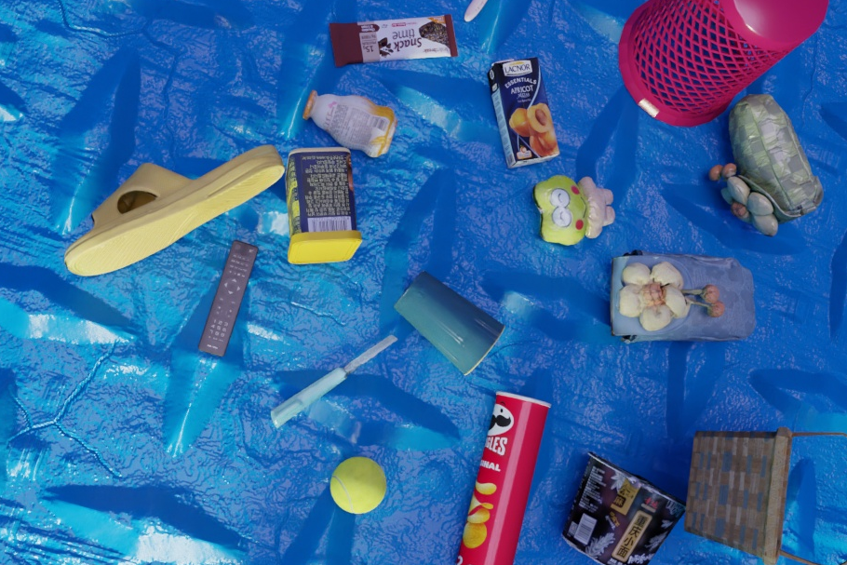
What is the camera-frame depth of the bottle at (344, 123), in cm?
102.4
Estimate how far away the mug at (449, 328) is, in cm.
103.4
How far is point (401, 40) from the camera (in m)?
1.064
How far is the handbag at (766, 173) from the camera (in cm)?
113.0
